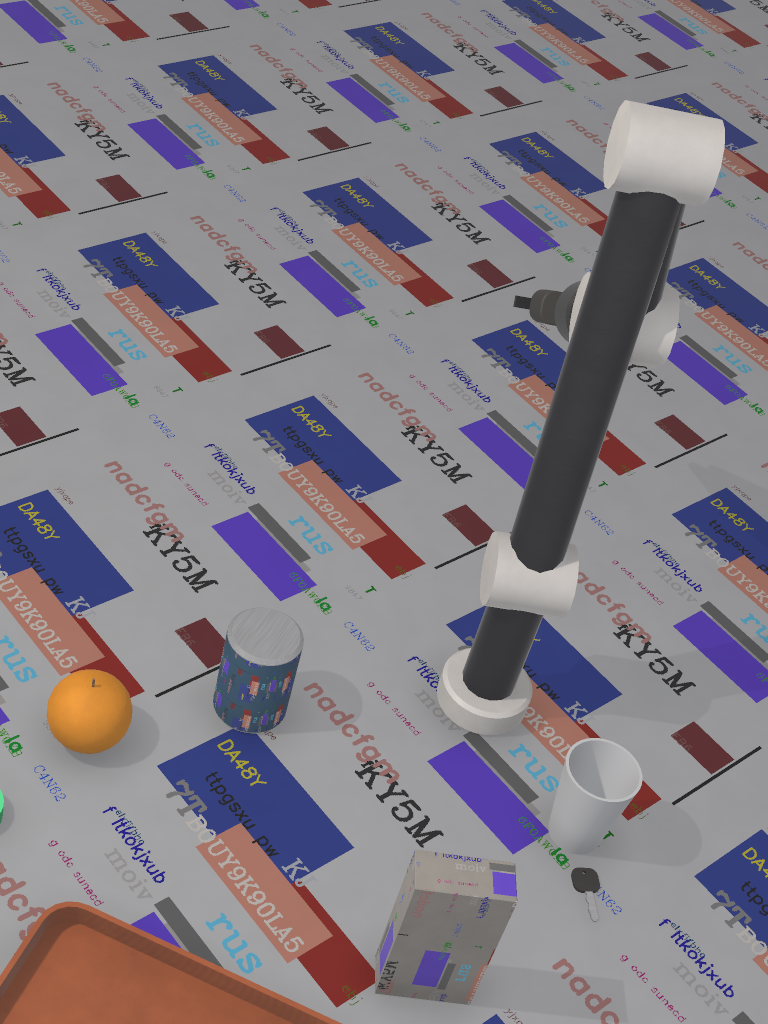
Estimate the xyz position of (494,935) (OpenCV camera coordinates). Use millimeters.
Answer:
(92, 353, 1334)

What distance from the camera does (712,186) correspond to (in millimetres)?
1288

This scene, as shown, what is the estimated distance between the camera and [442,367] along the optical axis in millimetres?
2081

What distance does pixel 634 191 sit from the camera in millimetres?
1304

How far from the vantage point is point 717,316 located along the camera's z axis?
2.31m

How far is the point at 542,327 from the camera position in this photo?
2195 mm

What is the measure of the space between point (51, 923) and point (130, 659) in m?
0.32

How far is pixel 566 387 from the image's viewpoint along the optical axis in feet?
4.64

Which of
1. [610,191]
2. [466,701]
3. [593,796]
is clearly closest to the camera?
[593,796]

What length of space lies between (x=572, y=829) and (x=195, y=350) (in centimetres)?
80.7

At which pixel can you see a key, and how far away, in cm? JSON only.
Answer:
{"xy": [587, 887], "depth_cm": 152.3}

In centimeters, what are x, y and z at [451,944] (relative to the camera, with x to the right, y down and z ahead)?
(5.7, 36.3, 134.4)

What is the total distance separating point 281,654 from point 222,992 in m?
0.32

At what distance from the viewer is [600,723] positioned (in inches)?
66.32

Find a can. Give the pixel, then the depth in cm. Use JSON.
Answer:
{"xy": [257, 669], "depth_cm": 151.0}

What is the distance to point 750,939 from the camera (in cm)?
152.3

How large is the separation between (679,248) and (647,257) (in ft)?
3.71

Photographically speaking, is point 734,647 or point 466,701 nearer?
point 466,701

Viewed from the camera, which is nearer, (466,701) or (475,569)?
(466,701)
